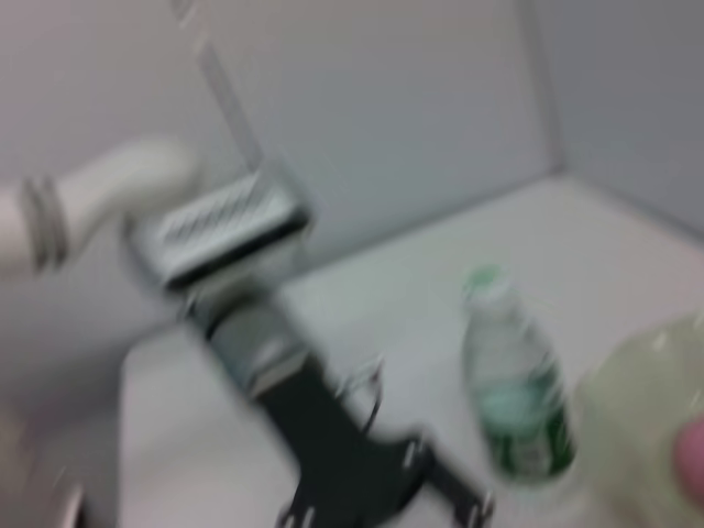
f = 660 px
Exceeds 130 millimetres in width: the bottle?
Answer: No.
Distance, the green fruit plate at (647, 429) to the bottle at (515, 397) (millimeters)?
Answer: Around 129 millimetres, point to point.
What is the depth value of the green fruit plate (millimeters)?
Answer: It's about 469 millimetres away.
